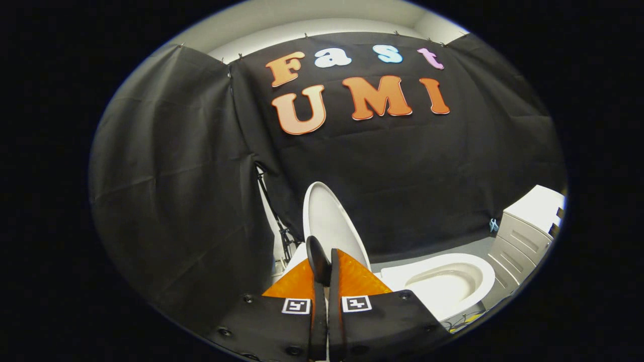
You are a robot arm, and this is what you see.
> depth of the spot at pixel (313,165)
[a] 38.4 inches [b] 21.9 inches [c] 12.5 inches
[a] 38.4 inches
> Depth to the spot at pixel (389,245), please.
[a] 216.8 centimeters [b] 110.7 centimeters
[b] 110.7 centimeters
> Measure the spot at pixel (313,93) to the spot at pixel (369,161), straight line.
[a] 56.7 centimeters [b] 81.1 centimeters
[a] 56.7 centimeters
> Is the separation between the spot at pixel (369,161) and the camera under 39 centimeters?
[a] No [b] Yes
[a] No
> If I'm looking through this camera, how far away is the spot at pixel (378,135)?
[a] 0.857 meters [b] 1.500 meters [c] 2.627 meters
[a] 0.857 meters
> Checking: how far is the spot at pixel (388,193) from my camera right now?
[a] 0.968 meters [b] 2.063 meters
[a] 0.968 meters
